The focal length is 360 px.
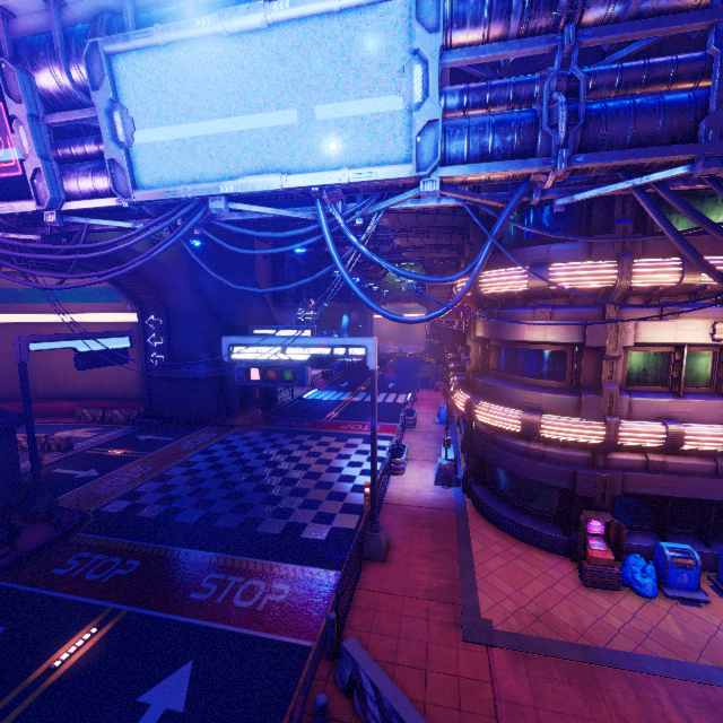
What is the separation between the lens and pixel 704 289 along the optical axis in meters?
10.4

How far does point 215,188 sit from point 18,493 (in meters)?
16.5

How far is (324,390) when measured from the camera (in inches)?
1576

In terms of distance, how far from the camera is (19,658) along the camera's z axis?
28.5 feet

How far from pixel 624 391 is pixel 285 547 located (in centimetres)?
1229

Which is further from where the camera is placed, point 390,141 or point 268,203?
point 268,203

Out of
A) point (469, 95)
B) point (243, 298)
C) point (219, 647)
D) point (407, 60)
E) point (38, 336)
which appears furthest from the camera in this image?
point (243, 298)

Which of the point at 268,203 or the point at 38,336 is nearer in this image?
the point at 268,203

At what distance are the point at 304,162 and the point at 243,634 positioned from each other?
11399mm

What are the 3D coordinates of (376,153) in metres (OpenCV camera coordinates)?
(0.30, -4.07, 7.05)

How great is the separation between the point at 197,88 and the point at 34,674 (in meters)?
13.4

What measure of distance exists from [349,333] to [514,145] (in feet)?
219

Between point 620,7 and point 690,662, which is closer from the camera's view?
point 620,7

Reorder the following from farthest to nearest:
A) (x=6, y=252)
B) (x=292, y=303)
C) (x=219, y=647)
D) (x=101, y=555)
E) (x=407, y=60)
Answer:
(x=292, y=303) > (x=101, y=555) > (x=6, y=252) > (x=219, y=647) > (x=407, y=60)

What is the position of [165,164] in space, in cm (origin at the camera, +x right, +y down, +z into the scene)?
(-434, -436, 800)

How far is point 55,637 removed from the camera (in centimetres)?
923

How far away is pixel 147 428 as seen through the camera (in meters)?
26.6

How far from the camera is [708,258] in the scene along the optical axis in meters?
9.74

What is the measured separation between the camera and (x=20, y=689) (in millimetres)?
7949

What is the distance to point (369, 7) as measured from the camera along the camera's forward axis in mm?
6398

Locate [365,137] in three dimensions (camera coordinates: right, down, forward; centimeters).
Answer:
(8, -435, 702)

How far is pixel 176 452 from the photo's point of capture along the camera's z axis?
71.8ft

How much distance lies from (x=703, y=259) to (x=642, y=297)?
12.3ft
